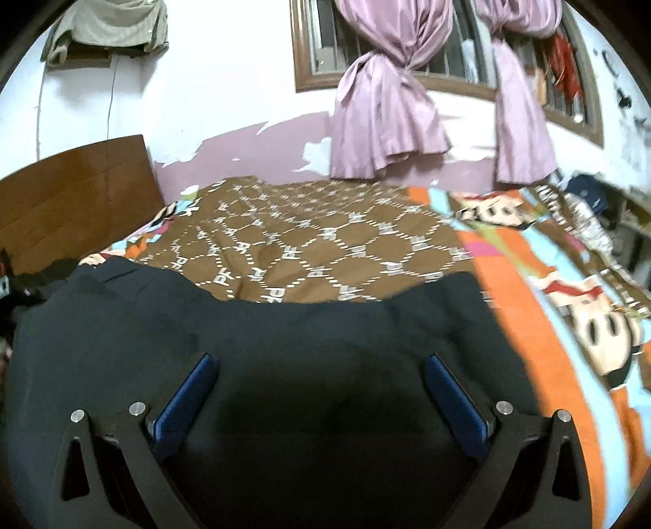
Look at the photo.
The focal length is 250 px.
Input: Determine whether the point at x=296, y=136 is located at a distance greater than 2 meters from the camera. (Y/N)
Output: N
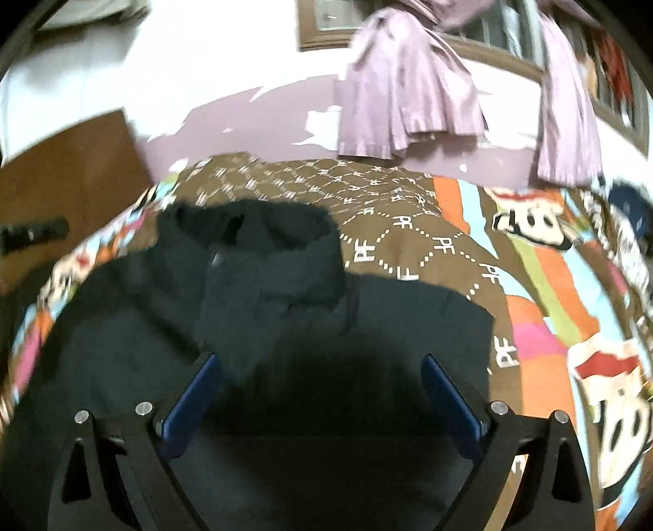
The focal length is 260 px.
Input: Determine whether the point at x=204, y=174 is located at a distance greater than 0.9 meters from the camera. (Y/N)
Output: N
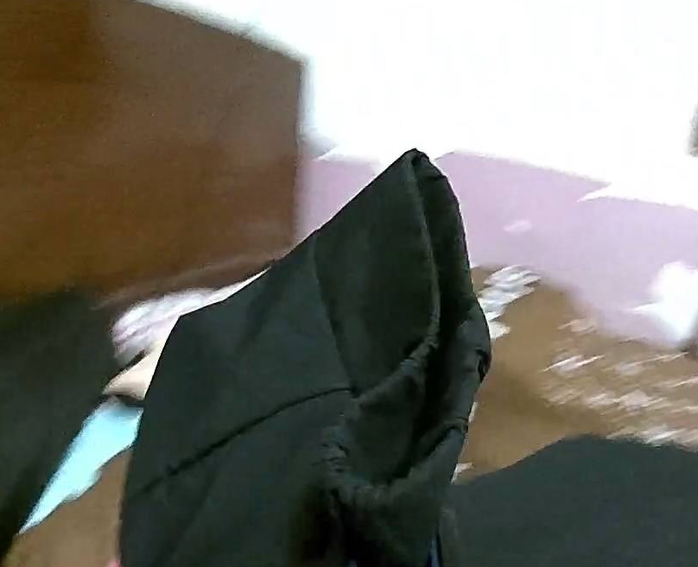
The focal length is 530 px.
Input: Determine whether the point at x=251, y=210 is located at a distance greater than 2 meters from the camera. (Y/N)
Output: N
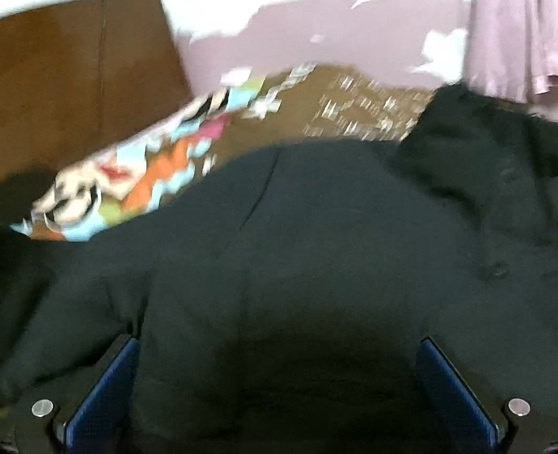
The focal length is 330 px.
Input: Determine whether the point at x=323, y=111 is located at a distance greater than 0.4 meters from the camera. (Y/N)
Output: Y
